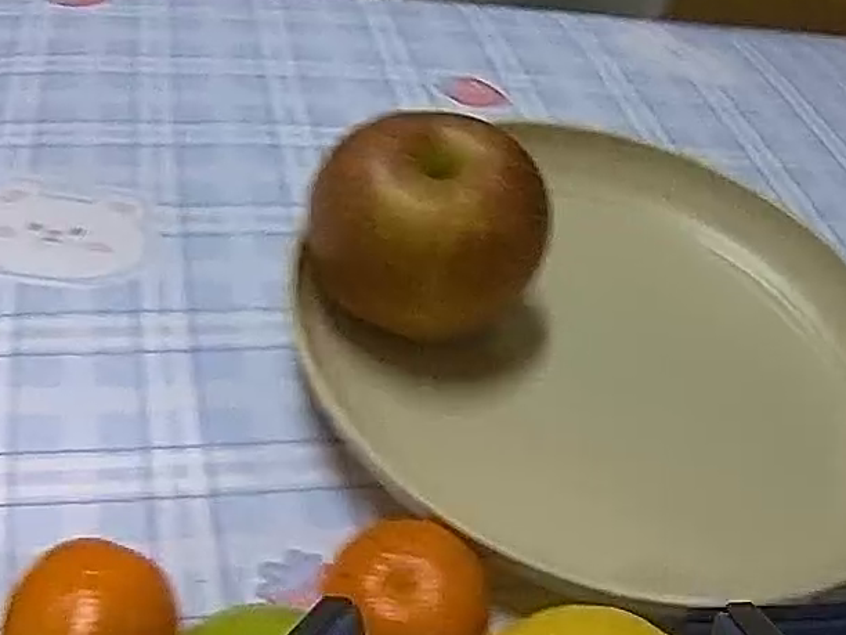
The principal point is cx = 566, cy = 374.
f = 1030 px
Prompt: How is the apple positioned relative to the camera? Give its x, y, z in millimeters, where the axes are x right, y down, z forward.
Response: (-31, -37, 250)

